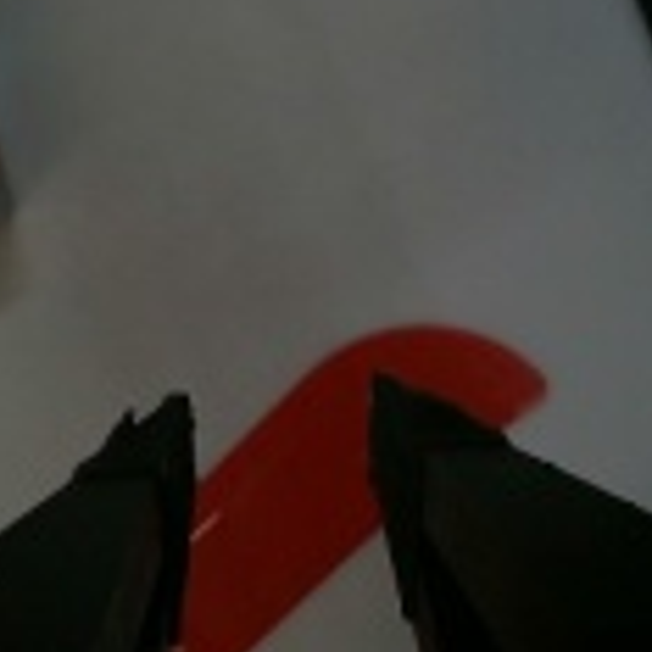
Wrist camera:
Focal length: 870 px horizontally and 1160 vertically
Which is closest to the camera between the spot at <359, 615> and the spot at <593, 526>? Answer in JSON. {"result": "spot at <593, 526>"}
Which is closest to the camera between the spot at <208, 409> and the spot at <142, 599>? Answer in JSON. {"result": "spot at <142, 599>"}
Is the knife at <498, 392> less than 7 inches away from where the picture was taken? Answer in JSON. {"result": false}
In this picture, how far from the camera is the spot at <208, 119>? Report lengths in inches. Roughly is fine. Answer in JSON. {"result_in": 9}
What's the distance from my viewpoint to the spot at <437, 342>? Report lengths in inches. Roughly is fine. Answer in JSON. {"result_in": 10}
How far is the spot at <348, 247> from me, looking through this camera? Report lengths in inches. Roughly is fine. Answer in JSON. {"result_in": 9}
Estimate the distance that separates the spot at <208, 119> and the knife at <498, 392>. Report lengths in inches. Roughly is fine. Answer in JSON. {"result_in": 4}
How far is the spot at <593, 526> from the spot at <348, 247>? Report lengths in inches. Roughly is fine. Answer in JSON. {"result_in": 6}
